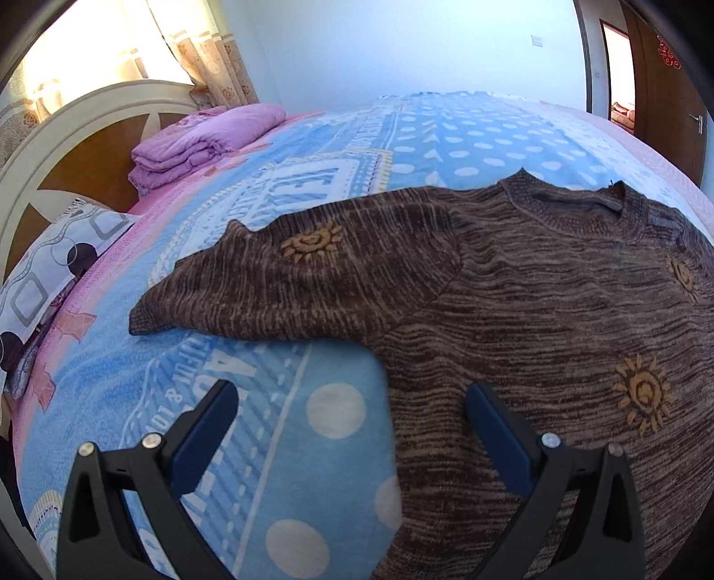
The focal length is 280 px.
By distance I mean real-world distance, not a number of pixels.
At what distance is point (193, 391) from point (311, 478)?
0.098 meters

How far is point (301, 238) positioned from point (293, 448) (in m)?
0.165

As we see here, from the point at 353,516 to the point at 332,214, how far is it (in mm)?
227

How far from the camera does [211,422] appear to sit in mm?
81

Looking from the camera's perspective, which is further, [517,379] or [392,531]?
[517,379]

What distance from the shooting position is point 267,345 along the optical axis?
0.166 meters

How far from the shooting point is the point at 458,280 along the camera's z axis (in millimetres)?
158

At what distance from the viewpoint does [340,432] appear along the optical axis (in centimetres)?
12.0

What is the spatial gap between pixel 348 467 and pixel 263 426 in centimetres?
5.1

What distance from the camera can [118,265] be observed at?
0.338 m

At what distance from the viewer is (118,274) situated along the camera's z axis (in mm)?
311

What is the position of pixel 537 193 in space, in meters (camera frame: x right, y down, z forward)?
(0.189, -0.110, 0.209)

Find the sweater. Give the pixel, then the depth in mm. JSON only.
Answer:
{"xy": [558, 321], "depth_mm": 124}

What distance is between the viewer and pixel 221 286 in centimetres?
19.5

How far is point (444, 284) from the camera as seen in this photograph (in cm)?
15.8

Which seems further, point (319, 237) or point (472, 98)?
point (472, 98)

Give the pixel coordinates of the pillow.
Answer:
(40,277)

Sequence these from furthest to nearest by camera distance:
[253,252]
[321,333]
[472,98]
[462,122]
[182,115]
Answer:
[182,115], [472,98], [462,122], [253,252], [321,333]

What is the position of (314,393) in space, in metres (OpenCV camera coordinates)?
(-0.018, 0.047, 0.137)
